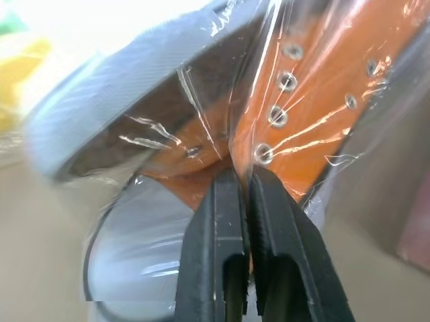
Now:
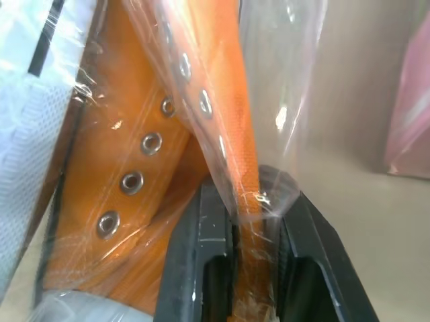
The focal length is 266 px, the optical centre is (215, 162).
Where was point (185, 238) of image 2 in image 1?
on the gripper
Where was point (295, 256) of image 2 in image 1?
on the gripper
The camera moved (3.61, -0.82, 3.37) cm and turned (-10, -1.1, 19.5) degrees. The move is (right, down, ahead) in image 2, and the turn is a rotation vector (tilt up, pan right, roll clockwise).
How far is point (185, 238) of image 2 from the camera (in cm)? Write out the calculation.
Match in image 1: it moves with the camera, so can't triangulate
Estimated depth ≈ 6.2 cm
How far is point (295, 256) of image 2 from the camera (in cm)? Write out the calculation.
Match in image 1: it moves with the camera, so can't triangulate
Estimated depth ≈ 5.8 cm
